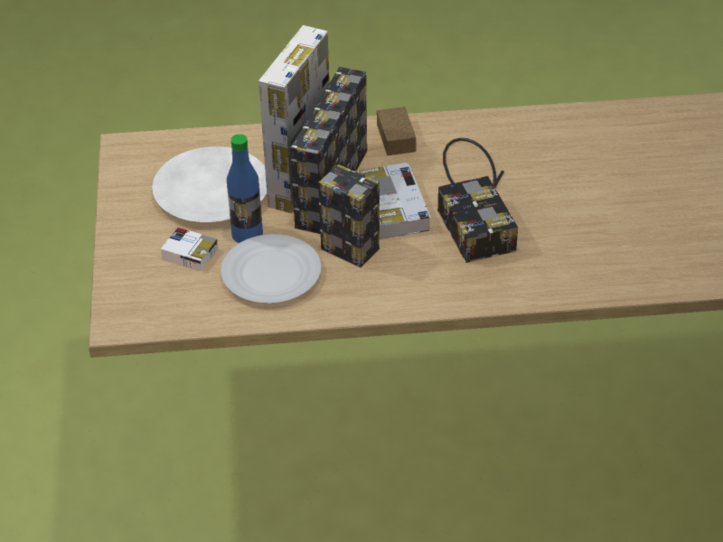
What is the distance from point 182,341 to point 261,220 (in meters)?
0.307

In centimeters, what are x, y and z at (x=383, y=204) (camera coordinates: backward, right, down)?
(-288.2, 4.2, -12.7)

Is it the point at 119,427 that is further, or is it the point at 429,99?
the point at 429,99

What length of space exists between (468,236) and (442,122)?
0.427 meters

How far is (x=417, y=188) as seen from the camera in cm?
291.5

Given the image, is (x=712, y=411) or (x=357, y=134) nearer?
(x=357, y=134)

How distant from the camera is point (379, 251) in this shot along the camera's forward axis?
9.304 ft

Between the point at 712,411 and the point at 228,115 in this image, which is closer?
the point at 712,411

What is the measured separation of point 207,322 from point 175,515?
0.791 m

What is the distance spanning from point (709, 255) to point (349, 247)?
0.675 meters

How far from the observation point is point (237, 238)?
9.356 feet

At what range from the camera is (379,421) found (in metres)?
3.533

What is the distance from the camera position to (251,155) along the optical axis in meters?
3.015

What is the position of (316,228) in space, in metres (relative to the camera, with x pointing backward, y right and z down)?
(-2.866, -0.085, -0.080)

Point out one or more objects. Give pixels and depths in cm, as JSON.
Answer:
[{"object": "book", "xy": [399, 200], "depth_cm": 288.9}, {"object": "box", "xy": [349, 215], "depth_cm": 273.1}]

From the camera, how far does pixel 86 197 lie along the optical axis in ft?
13.562

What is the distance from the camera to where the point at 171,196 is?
2.945 m

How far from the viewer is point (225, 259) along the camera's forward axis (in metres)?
2.801
